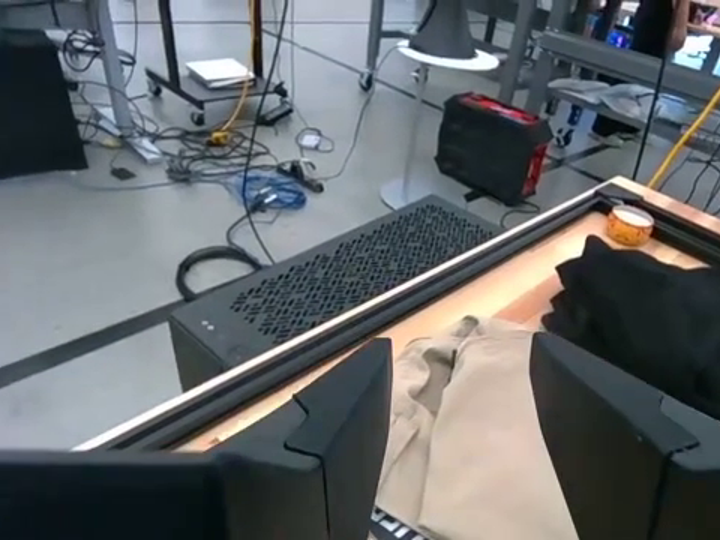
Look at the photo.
> whats the distance to the tan garment at pixel (467, 485) from the gripper fingers
22.1 cm
> How far forward, along the gripper's axis, is the black garment at pixel (696, 329) from the tips of the jaws?
28.6 cm
> Tell me whether the black garment at pixel (696, 329) is left or right of the end effector.
Right
